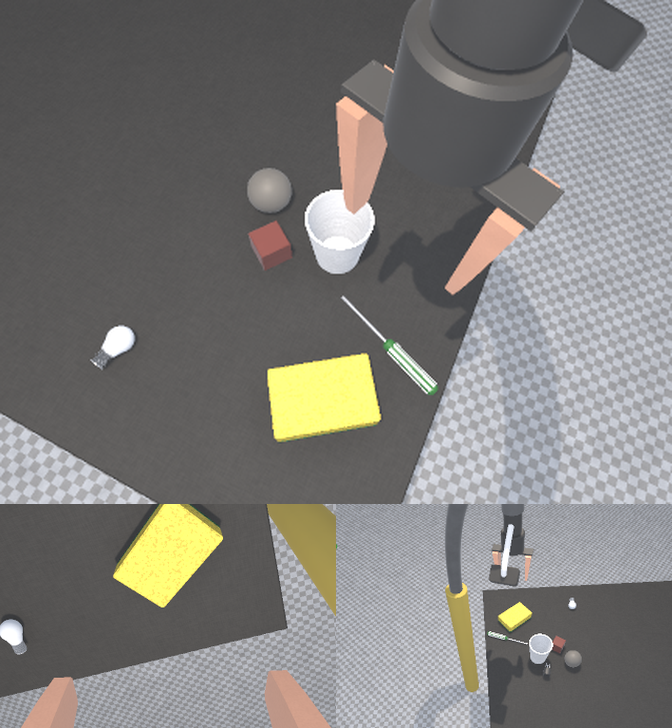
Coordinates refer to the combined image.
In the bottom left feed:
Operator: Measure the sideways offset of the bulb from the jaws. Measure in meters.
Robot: left 0.20
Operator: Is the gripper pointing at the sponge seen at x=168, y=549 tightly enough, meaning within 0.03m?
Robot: No
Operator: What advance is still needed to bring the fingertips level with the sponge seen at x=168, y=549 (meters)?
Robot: 0.26
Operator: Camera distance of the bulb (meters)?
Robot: 0.46
